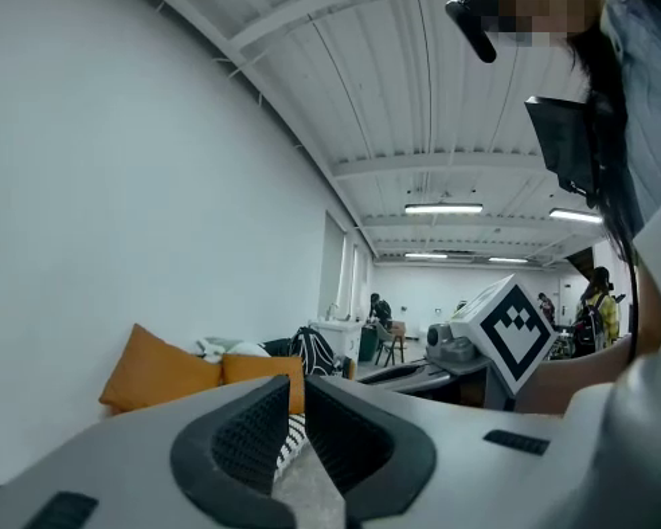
Q: Between the pillows at column 159, row 375 and the spot at pixel column 317, row 395, how far is it?
A: 277 centimetres
B: 164 centimetres
C: 97 centimetres
A: C
Q: Between the spot at pixel column 344, row 258 and the spot at pixel column 444, row 226, how far is it?
A: 561 centimetres
B: 902 centimetres
C: 349 centimetres
D: 217 centimetres
A: D
Q: Between the spot at pixel column 444, row 274 and the spot at pixel column 444, row 246, how far is it?
A: 146 centimetres
B: 241 centimetres
C: 88 centimetres
A: C
Q: Between the spot at pixel column 438, row 133 and the spot at pixel column 452, row 262, how far is it?
A: 181 centimetres
B: 279 centimetres
C: 429 centimetres
A: C
Q: Looking at this photo, what's the depth of the pillows at column 159, row 375?
A: 43 centimetres
B: 85 centimetres
C: 61 centimetres
D: 31 centimetres
A: C
Q: is the spot at pixel column 317, row 395 more distant from the lens than the spot at pixel column 452, row 262
A: Yes
B: No
A: B
Q: Less than 1000 centimetres between the lens and the spot at pixel column 444, row 246?
A: No
B: Yes
A: B
Q: How far into the scene is the spot at pixel column 344, row 258, counting from the camera?
A: 888 centimetres
B: 413 centimetres
A: B
